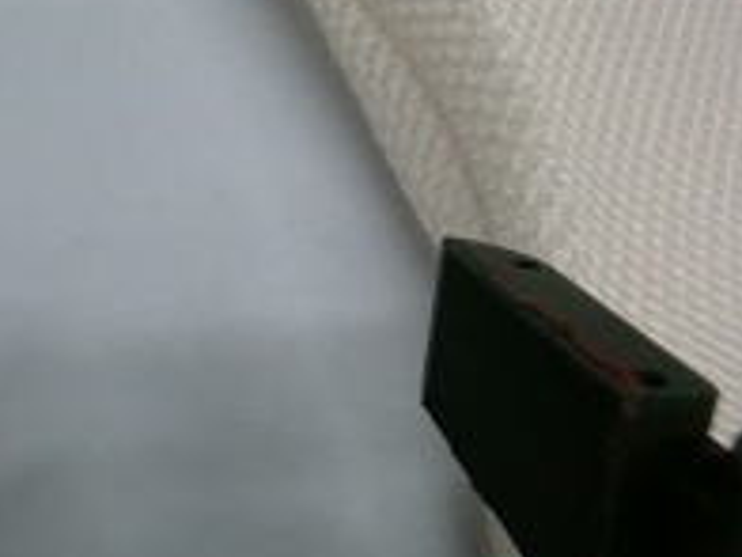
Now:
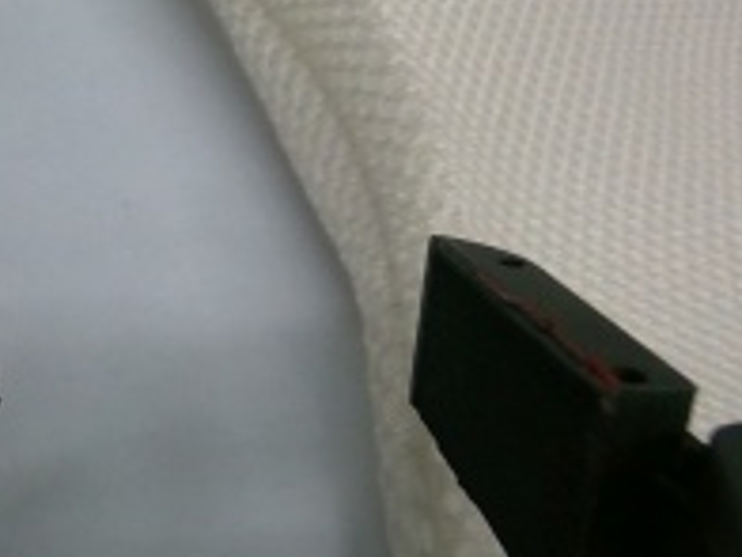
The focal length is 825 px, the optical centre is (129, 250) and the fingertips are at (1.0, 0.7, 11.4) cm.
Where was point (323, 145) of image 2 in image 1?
[422, 140]
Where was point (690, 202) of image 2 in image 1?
out of view
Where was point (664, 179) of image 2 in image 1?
out of view
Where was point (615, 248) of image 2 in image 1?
[721, 255]
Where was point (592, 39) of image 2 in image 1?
[697, 40]
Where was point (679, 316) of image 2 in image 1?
out of view
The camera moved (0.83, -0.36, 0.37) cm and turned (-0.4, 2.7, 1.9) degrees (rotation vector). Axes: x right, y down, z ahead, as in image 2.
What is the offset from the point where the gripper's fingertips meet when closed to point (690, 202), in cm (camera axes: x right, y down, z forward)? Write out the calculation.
In image 1: out of view, so can't triangulate
Depth by eye ≈ 18.8 cm
Right of the camera = (x - centre x) * depth / focal length = (690 - 129) * 18.8 / 825 = 12.8 cm
Down from the camera = (y - centre y) * depth / focal length = (202 - 250) * 18.8 / 825 = -1.1 cm
From the fingertips = (right, down, depth) - fingertips = (12.8, -1.1, 18.8) - (1.0, 0.7, 11.4) = (11.8, -1.8, 7.4) cm
Between the fingers? no
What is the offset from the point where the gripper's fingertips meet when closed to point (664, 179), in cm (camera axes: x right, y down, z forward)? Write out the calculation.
In image 1: out of view, so can't triangulate
Depth by eye ≈ 19.0 cm
Right of the camera ≈ 12.5 cm
Down from the camera ≈ -1.6 cm
From the fingertips = (right, down, depth) - fingertips = (12.5, -1.6, 19.0) - (1.0, 0.7, 11.4) = (11.5, -2.3, 7.6) cm
Between the fingers? no
